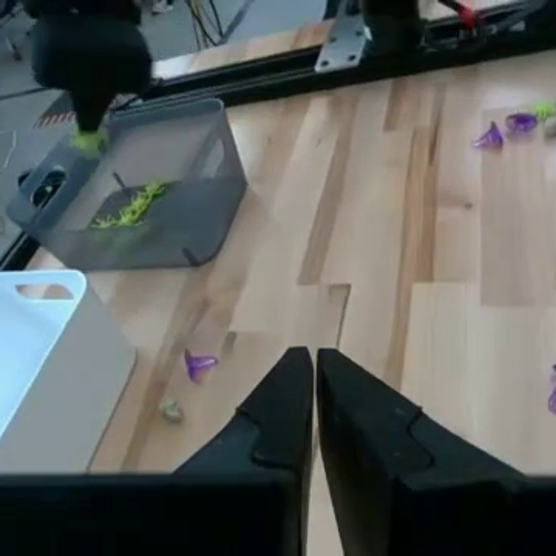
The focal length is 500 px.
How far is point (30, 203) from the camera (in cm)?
47.1
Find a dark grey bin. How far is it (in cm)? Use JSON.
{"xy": [173, 147], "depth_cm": 55.1}
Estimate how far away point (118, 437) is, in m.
0.346
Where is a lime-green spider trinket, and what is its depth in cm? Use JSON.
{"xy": [544, 110], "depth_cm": 40.9}
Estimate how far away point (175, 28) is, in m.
3.418
